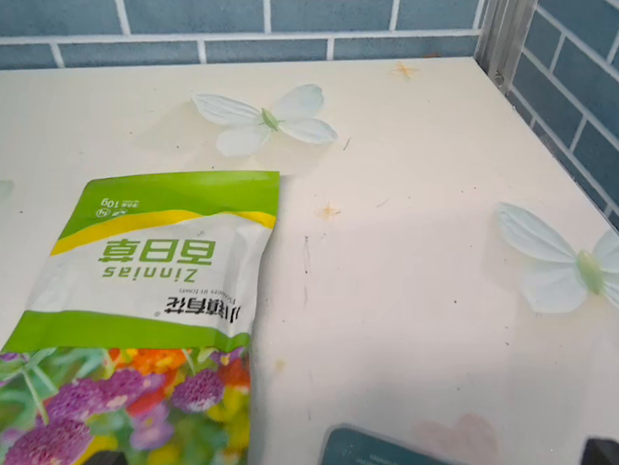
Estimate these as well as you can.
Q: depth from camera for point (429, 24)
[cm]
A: 46.5
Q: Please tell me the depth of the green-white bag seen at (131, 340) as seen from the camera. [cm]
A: 22.4
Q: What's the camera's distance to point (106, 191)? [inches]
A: 11.7
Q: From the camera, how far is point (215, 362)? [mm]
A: 218
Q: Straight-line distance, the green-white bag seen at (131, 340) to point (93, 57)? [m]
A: 0.313
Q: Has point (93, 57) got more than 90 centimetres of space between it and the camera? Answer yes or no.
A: no
